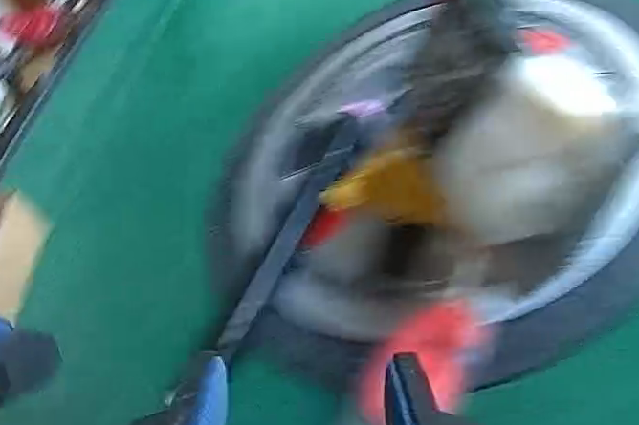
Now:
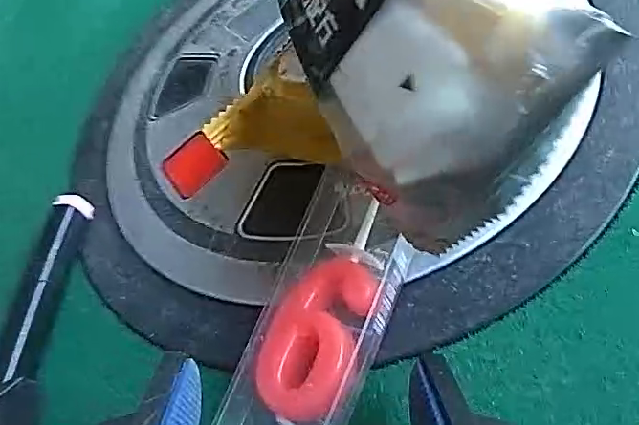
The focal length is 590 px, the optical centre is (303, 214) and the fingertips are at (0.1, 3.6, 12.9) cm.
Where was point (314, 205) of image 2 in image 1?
[421, 260]
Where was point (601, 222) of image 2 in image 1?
out of view
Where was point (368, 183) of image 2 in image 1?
[473, 244]
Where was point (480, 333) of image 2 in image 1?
[550, 369]
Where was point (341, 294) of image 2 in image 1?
[436, 333]
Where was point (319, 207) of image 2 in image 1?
[425, 262]
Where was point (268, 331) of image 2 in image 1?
[374, 363]
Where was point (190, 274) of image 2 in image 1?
[310, 317]
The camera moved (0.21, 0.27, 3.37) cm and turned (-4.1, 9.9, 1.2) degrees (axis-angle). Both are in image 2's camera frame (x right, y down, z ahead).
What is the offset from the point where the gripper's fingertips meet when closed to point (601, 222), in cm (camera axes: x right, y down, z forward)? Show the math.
Match in image 1: out of view, so can't triangulate
Estimated depth ≈ 14.2 cm
Right of the camera ≈ 7.9 cm
Down from the camera ≈ 0.2 cm
From the fingertips = (right, down, depth) - fingertips = (7.9, 0.2, 14.2) - (0.1, 3.6, 12.9) = (7.8, -3.4, 1.3) cm
If I closed now, would that point be between the fingertips? no
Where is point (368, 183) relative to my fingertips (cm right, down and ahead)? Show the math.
Match in image 1: (473, 244)
Lens distortion: small
Corrected for the turn = (473, 244) rotated by (4.1, -9.9, -1.2) degrees = (367, 199)
Disparity in y = 199 - 183 = 16 px
Pixels from centre = 199 - 214 = -15 px
Depth = (focal length · move down - pixels from centre · move ahead) / disparity = (590 · 0.27 - (-15) · 3.37) / 16 = (159.3 - (-50.55)) / 16 = 209.85 / 16 = 13.1 cm
Right of the camera = (x - centre x) · depth / focal length = (368 - 303) · 13.1 / 590 = 1.4 cm
Down from the camera = (y - centre y) · depth / focal length = (183 - 214) · 13.1 / 590 = -0.7 cm
From the fingertips = (right, down, depth) - fingertips = (1.4, -0.7, 13.1) - (0.1, 3.6, 12.9) = (1.3, -4.3, 0.2) cm
If I closed now, would that point be between the fingertips? no
